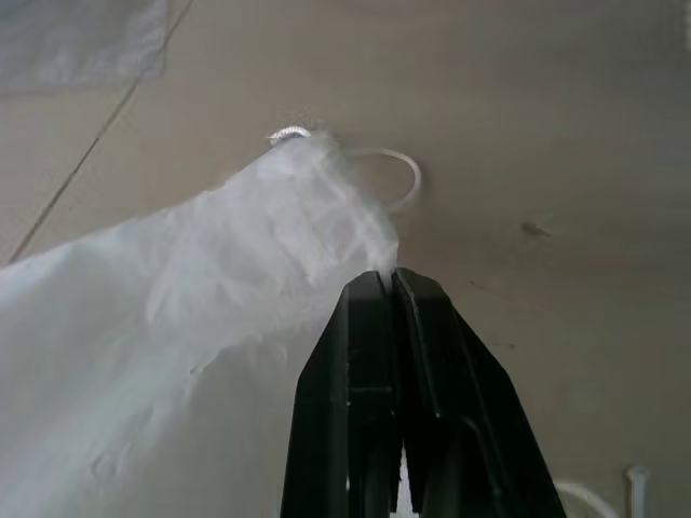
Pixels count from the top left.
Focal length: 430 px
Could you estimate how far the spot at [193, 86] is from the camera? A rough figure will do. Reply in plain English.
Estimated at 22cm.
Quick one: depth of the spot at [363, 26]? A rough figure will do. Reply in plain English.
About 24cm.
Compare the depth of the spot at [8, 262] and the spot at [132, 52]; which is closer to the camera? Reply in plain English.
The spot at [8, 262] is the nearer one.
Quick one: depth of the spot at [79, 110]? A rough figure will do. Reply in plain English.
Estimated at 21cm.
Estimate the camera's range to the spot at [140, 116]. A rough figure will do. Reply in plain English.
Maybe 21cm.
